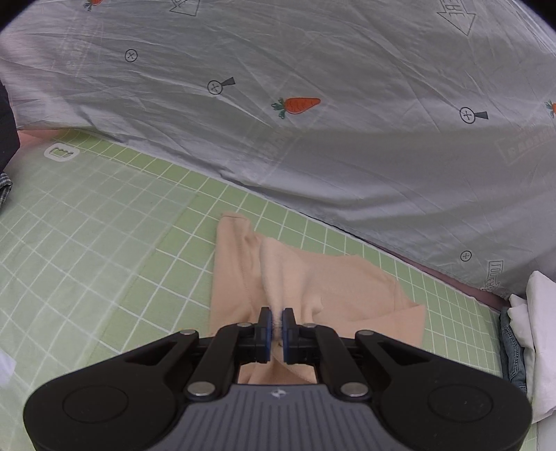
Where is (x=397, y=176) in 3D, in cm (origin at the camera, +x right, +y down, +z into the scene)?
(20.5, -13.1, 39.8)

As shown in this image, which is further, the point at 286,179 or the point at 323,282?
the point at 286,179

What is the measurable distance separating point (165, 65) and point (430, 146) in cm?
46.5

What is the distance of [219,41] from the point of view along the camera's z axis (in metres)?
0.296

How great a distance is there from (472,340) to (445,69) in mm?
502

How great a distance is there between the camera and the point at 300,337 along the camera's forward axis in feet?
0.349

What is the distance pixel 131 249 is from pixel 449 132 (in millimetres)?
492

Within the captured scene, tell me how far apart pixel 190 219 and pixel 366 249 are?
309 mm

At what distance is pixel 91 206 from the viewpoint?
308 mm

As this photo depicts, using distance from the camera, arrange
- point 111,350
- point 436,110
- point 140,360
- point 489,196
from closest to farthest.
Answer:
point 140,360 → point 111,350 → point 436,110 → point 489,196

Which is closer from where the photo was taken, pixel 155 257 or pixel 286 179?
pixel 155 257

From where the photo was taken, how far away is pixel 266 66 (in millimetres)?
320

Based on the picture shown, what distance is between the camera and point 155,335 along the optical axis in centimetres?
24.0

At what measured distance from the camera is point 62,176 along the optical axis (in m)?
0.319

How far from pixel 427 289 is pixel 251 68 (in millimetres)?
507

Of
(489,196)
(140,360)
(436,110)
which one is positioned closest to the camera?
(140,360)

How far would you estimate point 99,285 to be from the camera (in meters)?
0.247

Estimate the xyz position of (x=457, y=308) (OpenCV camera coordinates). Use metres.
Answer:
(0.387, 0.121, 0.448)

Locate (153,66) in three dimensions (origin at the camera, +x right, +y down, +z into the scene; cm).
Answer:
(-21.8, -32.9, 33.0)

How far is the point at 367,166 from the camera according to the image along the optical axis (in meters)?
0.400

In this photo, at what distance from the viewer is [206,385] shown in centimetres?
6.0

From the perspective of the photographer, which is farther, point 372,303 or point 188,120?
point 188,120

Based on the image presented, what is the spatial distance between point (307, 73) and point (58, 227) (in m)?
0.422
